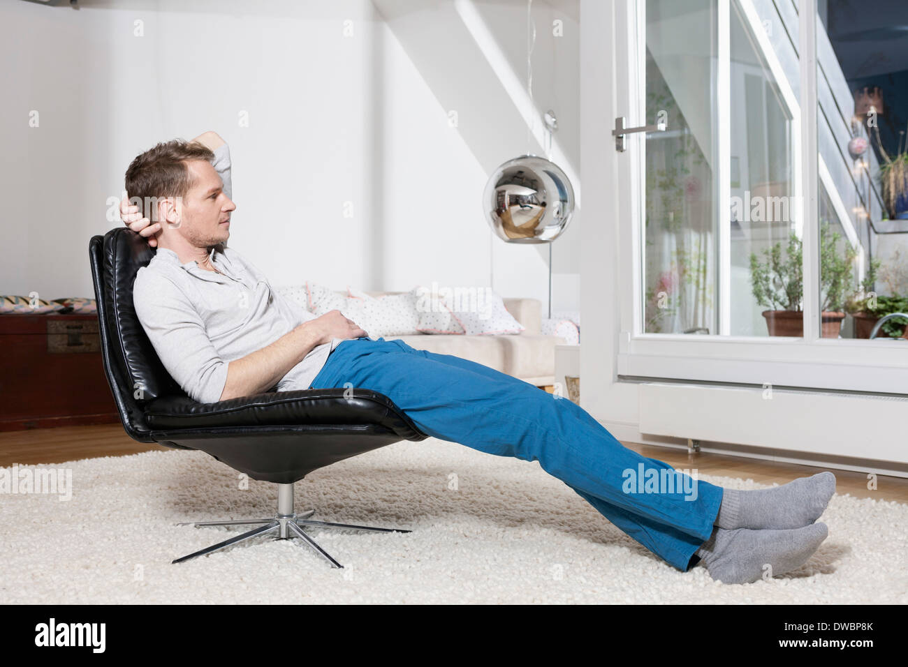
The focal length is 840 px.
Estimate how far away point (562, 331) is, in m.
6.211
